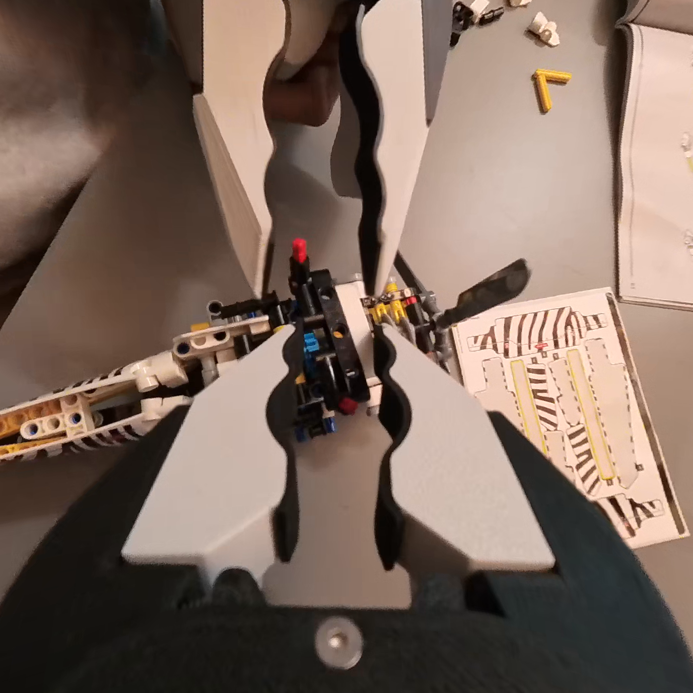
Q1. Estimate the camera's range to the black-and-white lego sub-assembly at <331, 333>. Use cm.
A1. About 15.0 cm from the camera.

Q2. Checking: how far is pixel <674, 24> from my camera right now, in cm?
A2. Close to 27.8 cm.

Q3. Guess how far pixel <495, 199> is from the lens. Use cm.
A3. I'd say 25.2 cm.

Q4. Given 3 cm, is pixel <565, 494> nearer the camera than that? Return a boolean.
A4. False

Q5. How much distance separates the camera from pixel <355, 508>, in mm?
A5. I'd estimate 207 mm.

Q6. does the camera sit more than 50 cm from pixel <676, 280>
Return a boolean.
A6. False

